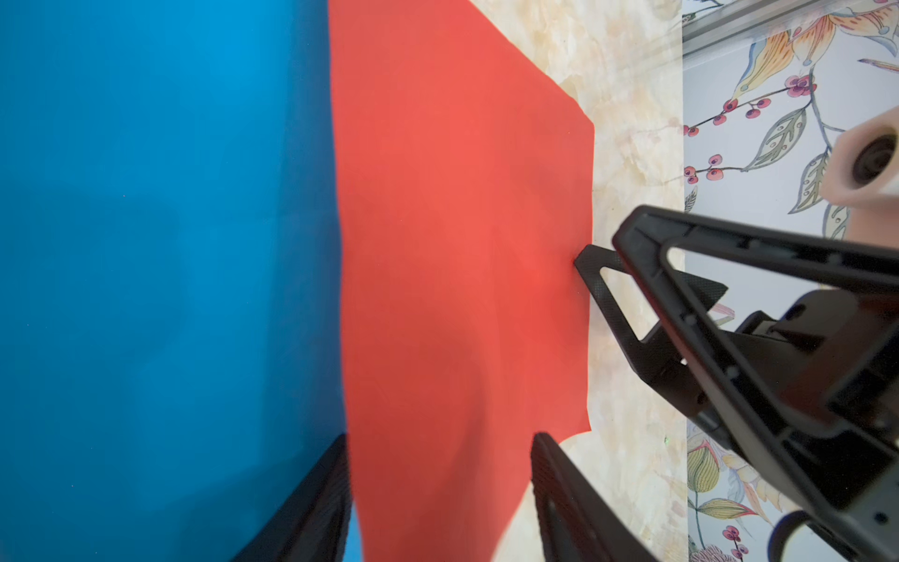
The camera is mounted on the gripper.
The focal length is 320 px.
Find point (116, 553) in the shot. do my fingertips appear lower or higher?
The fingertips are higher in the shot.

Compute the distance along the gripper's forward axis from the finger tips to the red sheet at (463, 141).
Roughly 7.6 cm ahead of the tips.

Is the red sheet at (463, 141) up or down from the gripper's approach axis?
Go up.

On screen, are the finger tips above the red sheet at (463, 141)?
No.

